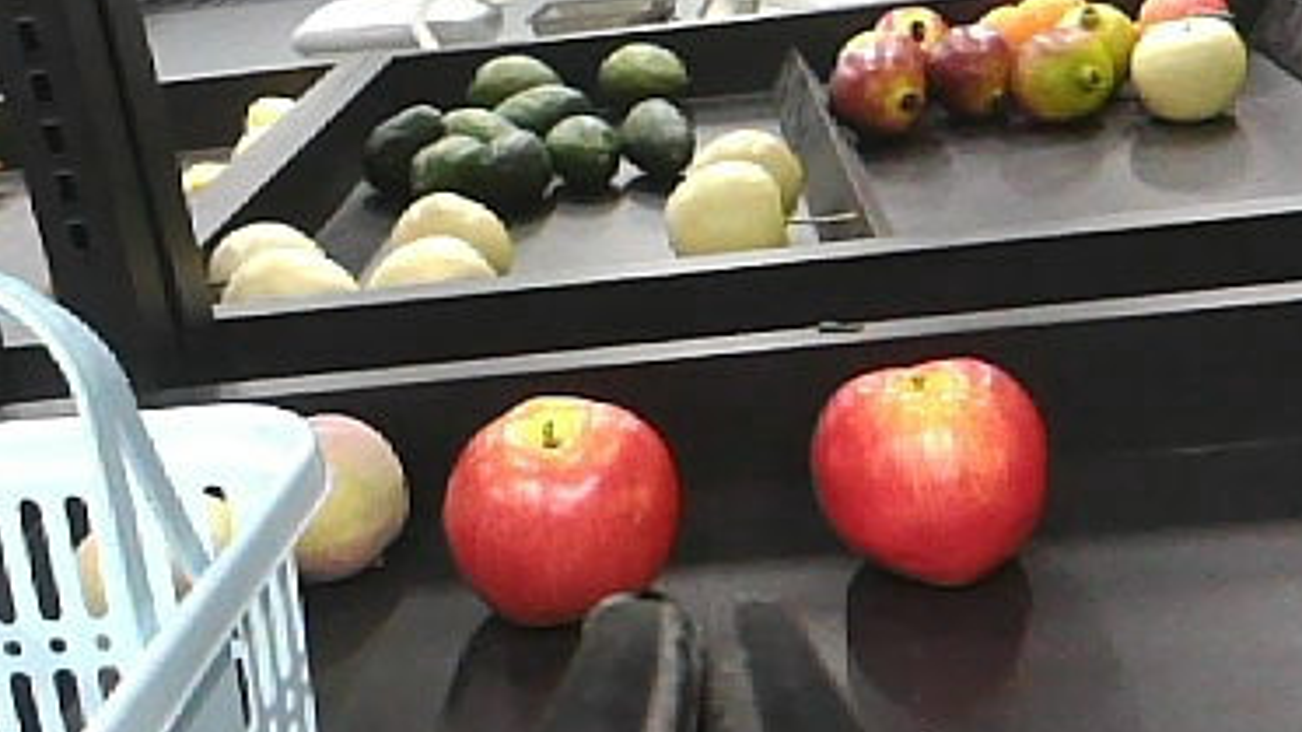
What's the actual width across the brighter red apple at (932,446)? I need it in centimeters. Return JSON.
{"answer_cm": 9.5}
